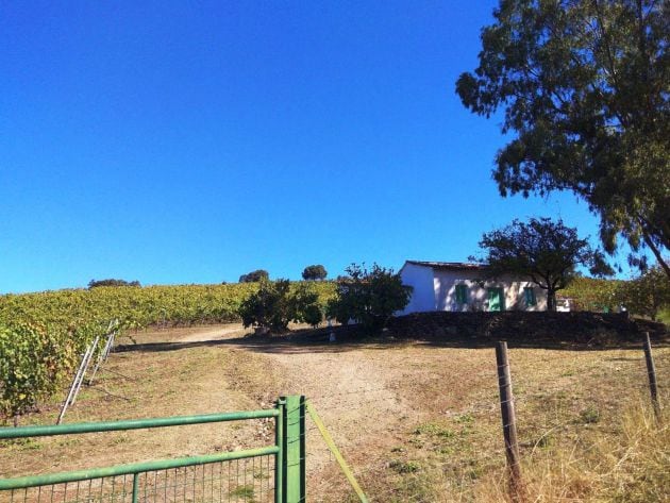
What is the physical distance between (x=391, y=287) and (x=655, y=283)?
15.8 metres

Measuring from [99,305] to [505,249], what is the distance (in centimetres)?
3304

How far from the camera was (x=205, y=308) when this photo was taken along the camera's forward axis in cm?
4488

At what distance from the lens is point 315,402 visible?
11.6 meters

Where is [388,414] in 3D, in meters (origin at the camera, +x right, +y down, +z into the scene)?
(1.02, 3.08, 10.29)

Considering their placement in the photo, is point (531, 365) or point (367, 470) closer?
point (367, 470)

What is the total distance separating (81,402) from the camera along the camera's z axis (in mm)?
12547

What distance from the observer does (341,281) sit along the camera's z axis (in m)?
26.2

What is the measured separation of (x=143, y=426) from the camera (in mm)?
3066

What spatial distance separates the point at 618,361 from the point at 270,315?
19.1 m

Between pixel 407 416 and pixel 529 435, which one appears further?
pixel 407 416

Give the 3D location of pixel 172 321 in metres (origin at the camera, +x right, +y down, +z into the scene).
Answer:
(-12.83, 5.55, 43.06)

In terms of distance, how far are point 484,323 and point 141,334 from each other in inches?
940

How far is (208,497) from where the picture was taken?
20.2 feet

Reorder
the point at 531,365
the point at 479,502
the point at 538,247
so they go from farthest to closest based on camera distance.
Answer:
the point at 538,247 → the point at 531,365 → the point at 479,502

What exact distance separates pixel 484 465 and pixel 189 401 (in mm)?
7246

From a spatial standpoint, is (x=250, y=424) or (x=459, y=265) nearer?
(x=250, y=424)

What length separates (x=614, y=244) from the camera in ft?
72.6

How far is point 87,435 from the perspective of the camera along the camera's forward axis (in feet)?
30.5

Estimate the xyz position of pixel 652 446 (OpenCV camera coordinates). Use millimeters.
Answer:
(2960, 1814, 5074)

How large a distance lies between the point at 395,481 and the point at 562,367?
27.0 feet

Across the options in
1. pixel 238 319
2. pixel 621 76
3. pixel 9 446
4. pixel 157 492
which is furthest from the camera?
pixel 238 319

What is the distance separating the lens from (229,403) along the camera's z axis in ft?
38.0
